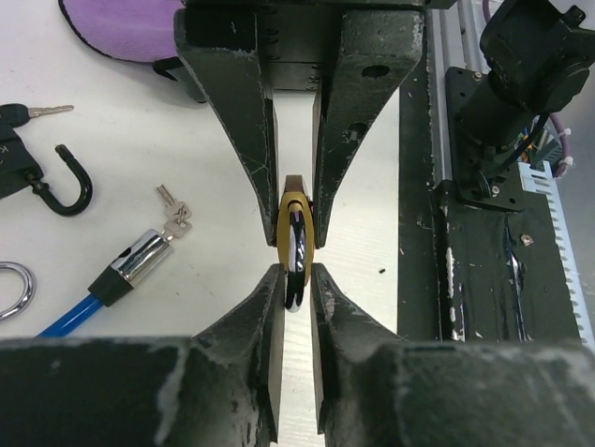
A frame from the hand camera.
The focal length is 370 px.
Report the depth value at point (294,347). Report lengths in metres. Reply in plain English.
The camera is separated from point (294,347) by 0.269 m.

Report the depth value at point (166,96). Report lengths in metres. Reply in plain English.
The camera is separated from point (166,96) by 0.367 m.

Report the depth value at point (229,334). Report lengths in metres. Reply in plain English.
The camera is separated from point (229,334) by 0.081 m.

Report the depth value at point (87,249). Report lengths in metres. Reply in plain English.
The camera is separated from point (87,249) by 0.281 m.

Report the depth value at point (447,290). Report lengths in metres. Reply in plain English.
The camera is separated from point (447,290) by 0.309 m.

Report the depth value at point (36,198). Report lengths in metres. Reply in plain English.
The camera is separated from point (36,198) by 0.296 m.

